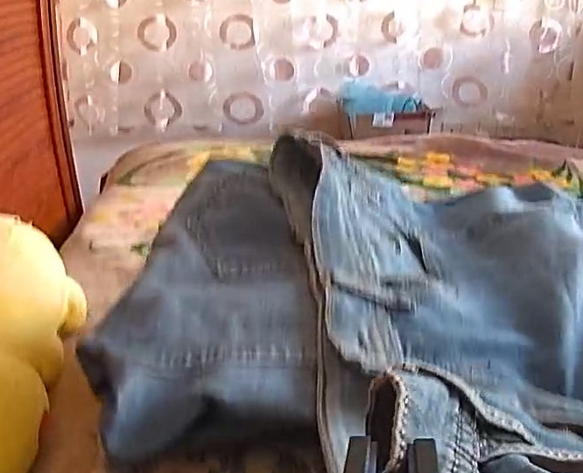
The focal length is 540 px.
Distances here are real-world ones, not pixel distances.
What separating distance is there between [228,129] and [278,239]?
186.9cm

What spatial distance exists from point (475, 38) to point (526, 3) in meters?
0.27

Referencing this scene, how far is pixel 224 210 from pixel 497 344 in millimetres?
214

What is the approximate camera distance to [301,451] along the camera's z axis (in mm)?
271

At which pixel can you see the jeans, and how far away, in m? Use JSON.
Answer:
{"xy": [490, 294], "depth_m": 0.354}

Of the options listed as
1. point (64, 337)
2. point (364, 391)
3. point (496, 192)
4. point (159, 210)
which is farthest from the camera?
point (159, 210)

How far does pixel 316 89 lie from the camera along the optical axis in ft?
6.92

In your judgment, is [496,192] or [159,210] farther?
[159,210]

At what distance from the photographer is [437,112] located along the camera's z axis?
2139mm

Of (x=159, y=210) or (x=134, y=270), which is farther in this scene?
(x=159, y=210)

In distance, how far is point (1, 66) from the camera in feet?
2.98

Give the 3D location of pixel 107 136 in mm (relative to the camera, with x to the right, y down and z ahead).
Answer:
(-778, -428, 2145)

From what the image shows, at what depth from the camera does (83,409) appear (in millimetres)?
576

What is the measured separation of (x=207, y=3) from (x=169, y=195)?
107.1cm

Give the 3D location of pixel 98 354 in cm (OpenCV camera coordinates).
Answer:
(-9.9, 5.5, 25.5)

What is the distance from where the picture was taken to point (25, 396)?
20.66 inches

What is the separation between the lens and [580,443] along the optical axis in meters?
0.23

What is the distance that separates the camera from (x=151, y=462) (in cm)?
27.1
